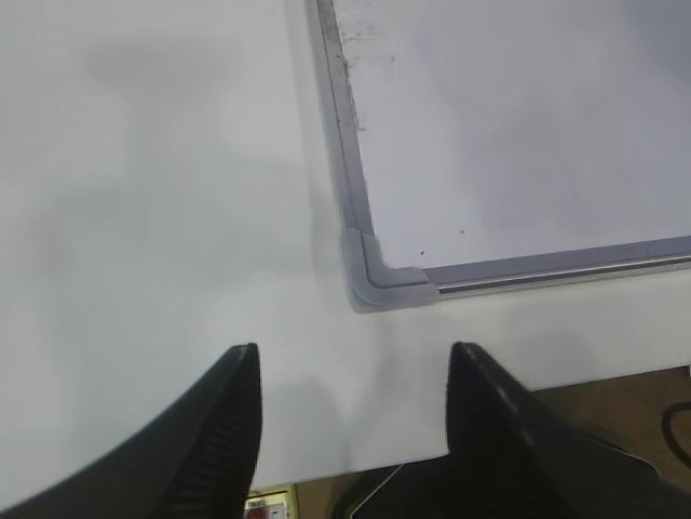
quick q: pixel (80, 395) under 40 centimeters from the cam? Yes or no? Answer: yes
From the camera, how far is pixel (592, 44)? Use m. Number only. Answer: 0.358
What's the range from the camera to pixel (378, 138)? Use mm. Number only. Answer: 325
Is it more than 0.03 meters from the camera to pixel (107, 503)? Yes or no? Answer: yes
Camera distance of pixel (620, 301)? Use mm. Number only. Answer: 310
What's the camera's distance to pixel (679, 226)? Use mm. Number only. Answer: 317
